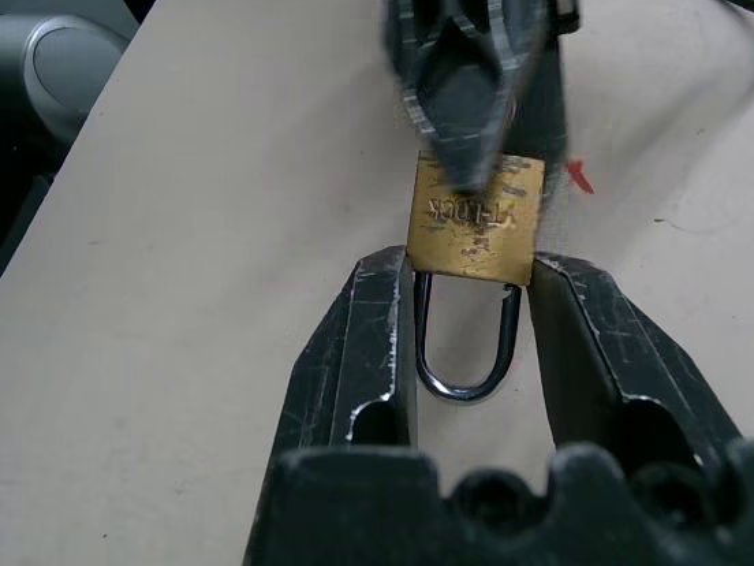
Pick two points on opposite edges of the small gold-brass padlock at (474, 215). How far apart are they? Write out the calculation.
Real size ≈ 2.3 cm
Edges: (412, 207), (536, 223)
Size in pixels = √((536 - 412)² + (223 - 207)²) = 125 px
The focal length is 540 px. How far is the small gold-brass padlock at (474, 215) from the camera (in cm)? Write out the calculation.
Depth = focal length · real size / size in pixels = 540 · 2.3 / 125 = 9.9 cm
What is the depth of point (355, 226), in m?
0.185
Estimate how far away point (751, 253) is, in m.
0.182
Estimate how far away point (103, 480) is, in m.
0.155
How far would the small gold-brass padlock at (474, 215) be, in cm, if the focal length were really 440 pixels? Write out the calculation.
Depth = focal length · real size / size in pixels = 440 · 2.3 / 125 = 8.1 cm
